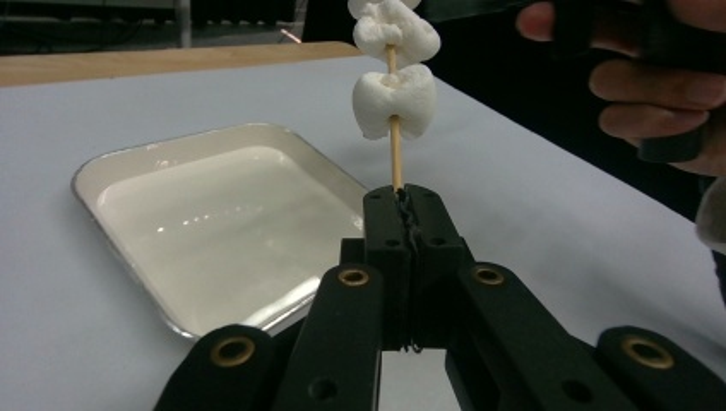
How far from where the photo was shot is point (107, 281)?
0.182m

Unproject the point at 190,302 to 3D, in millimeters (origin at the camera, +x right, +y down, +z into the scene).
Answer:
(-85, 48, 184)

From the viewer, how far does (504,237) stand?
0.983ft

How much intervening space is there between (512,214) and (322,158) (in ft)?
0.575

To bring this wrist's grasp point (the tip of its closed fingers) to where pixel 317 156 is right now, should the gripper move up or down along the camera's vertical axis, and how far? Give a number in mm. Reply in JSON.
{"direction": "up", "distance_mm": 45}

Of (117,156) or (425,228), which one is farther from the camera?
(117,156)

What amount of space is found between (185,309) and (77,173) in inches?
3.93

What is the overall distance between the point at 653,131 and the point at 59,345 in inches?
10.88

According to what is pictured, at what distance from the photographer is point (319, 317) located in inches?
2.40

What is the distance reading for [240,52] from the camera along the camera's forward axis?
473 millimetres

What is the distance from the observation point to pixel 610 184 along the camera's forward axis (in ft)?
1.436

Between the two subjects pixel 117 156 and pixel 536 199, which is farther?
pixel 536 199

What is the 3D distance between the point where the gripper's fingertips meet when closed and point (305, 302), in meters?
0.101

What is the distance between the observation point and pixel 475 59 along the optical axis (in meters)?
0.855

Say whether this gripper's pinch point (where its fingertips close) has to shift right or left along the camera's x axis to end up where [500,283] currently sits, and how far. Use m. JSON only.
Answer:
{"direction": "right", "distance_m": 0.017}

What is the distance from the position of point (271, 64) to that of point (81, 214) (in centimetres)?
32.0

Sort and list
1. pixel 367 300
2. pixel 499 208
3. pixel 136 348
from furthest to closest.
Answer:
pixel 499 208 > pixel 136 348 > pixel 367 300

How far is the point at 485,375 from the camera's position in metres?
0.063

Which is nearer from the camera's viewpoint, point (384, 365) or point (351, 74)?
point (384, 365)

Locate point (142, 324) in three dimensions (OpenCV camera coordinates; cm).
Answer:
(-10.2, 5.5, 17.1)

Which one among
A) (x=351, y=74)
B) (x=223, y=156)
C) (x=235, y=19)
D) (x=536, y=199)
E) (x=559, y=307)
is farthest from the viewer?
(x=235, y=19)

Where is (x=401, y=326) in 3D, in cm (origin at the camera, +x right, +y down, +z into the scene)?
(0.8, 2.6, 8.0)

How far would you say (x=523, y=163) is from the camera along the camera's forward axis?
412 millimetres

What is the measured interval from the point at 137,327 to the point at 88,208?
0.069 meters

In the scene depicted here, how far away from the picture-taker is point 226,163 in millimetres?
271

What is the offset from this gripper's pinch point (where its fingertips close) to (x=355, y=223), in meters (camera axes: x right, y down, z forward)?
(-0.015, 0.005, 0.146)
